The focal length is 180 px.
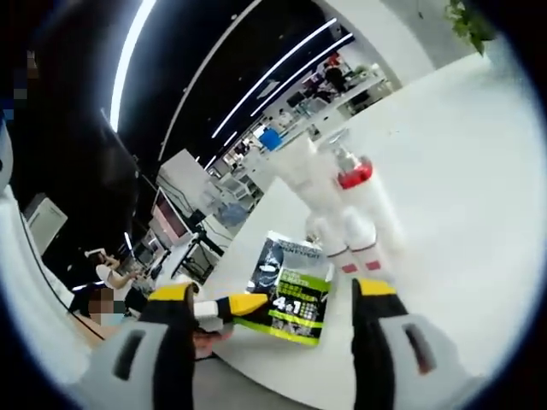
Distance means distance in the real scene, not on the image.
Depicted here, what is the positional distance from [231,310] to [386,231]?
20.7 centimetres

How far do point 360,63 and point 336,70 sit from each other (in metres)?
1.523

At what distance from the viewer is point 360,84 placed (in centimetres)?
236.3

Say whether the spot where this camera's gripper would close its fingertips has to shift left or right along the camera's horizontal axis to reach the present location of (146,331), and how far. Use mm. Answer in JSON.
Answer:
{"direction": "left", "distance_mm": 67}

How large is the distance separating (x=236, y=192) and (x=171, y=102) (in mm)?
2282

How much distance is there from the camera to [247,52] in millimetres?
2519

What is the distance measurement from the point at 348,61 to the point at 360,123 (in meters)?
4.711

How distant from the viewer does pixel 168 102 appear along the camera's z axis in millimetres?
2379

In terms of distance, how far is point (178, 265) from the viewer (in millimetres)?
563

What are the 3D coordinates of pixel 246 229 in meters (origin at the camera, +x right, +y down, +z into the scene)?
(-0.104, 0.105, 0.724)

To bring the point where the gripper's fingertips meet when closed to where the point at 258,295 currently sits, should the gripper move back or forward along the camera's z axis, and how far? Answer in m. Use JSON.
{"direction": "forward", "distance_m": 0.079}

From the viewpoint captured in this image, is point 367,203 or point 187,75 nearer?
point 367,203

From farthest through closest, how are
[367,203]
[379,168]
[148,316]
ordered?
[379,168] > [367,203] > [148,316]

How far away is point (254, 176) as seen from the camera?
3.152 metres

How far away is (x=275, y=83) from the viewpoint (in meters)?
4.497

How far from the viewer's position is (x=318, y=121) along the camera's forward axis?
84.16 inches

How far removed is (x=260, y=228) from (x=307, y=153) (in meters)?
0.467

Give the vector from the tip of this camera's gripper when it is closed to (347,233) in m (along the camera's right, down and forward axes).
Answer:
(0.056, -0.029, 0.021)

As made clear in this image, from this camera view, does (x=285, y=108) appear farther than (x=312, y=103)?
Yes

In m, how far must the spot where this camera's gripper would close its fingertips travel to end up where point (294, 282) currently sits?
0.113

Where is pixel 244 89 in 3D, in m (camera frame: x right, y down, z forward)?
(-0.695, -2.935, 3.883)

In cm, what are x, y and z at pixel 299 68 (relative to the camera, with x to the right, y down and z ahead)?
(80.2, -394.0, 409.7)

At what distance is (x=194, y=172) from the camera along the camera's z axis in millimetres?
4535

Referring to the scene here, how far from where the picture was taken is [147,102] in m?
1.975

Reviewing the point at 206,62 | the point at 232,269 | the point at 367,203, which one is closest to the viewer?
the point at 367,203

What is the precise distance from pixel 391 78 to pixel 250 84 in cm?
336.4

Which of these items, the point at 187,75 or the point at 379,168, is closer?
the point at 379,168
